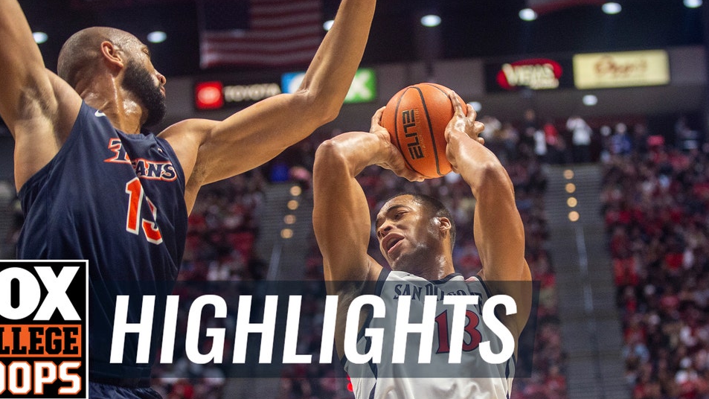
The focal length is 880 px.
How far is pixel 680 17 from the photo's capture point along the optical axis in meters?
20.5

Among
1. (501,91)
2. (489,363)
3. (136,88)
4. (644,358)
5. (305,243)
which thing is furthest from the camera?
(501,91)

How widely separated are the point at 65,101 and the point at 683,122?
20.5m

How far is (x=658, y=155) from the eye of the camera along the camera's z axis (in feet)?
58.9

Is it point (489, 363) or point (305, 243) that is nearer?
point (489, 363)

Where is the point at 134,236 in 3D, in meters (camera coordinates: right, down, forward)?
(-0.59, 0.10, 2.37)

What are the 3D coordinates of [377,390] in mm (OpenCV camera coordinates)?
(86, 713, 3302)

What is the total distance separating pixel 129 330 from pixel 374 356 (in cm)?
130

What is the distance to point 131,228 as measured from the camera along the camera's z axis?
7.76 feet

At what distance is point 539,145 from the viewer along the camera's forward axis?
18.5m

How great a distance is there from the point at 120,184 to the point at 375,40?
1901cm

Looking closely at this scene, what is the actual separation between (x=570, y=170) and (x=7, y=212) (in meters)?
11.5

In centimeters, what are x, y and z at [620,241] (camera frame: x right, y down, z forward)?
(463, 73, 1548)

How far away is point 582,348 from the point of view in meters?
13.4

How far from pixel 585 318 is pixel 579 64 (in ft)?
27.4

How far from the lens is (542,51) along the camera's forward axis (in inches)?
840

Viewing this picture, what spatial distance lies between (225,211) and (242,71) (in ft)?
16.3

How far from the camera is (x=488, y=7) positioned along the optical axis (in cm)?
1937

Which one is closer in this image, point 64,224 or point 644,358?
point 64,224

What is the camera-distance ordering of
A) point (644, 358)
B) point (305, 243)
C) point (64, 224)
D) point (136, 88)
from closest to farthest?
point (64, 224), point (136, 88), point (644, 358), point (305, 243)

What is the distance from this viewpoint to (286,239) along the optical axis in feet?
54.1

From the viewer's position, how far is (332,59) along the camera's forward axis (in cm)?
277

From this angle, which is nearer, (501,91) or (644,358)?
(644,358)
